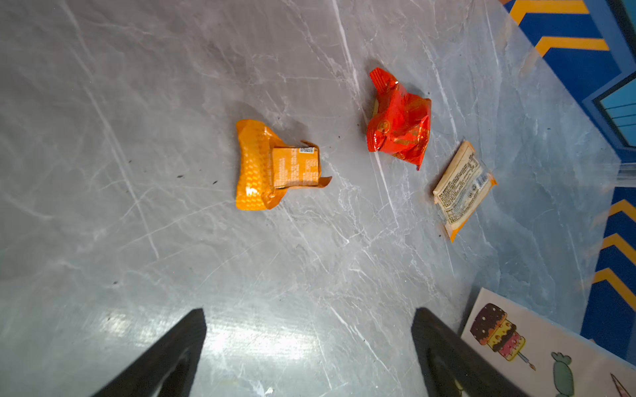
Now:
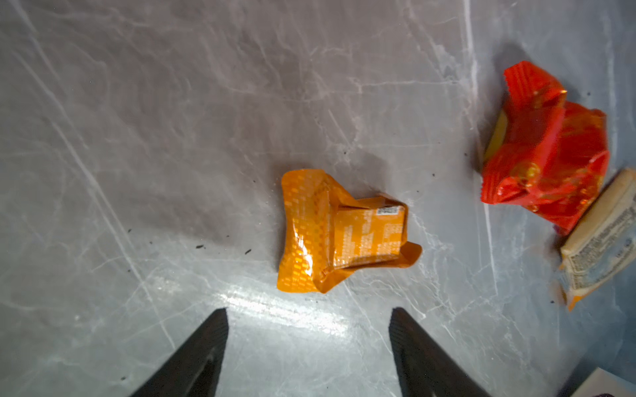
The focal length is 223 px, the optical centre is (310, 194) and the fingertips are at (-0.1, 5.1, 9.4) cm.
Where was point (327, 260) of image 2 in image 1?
[270, 185]
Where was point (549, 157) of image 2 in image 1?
[394, 116]
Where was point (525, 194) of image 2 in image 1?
[386, 139]
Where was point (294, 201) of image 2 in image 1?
[244, 137]
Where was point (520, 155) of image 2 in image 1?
[380, 117]
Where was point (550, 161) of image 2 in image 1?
[395, 119]
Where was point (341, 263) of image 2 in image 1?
[279, 184]
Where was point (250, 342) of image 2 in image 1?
[217, 256]
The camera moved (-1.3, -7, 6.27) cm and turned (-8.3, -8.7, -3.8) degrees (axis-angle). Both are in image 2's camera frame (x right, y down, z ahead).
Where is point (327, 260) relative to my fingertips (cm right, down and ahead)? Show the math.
Match in image 1: (270, 185)
Lens distortion: small
Corrected for the turn = (270, 185) rotated by (8.3, 8.7, 3.8) degrees = (306, 151)
Parallax in y = 151 − 260 = -109 px
Pixels from centre = 151 − 194 = -43 px
Depth = (focal length × move down − pixels from centre × move ahead) / parallax = (223 × (-7) − (-43) × 6.27) / (-109) = (-1561 − (-269.61)) / (-109) = -1291.39 / (-109) = 11.8 cm
Right of the camera ≈ 0.9 cm
Down from the camera ≈ 3.2 cm
Offset = (right, down, depth) − fingertips = (0.9, 3.2, 11.8) − (-0.1, 5.1, 9.4) = (1.0, -1.9, 2.4) cm
Is that point where the fingertips would close? no
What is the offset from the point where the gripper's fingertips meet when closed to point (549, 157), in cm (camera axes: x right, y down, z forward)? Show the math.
Match in image 1: (394, 116)
Lens distortion: small
Corrected for the turn = (394, 116) rotated by (8.3, 8.7, 3.8) degrees = (450, 77)
Parallax in x = 450 − 549 = -99 px
Pixels from centre = 450 − 310 = 140 px
Depth = (focal length × move right − pixels from centre × move ahead) / parallax = (223 × (-1.3) − 140 × 6.27) / (-99) = (-289.9 − 877.8) / (-99) = -1167.7 / (-99) = 11.8 cm
Right of the camera ≈ 12.7 cm
Down from the camera ≈ -1.8 cm
Offset = (right, down, depth) − fingertips = (12.7, -1.8, 11.8) − (-0.1, 5.1, 9.4) = (12.8, -6.9, 2.4) cm
Is that point where the fingertips would close? no
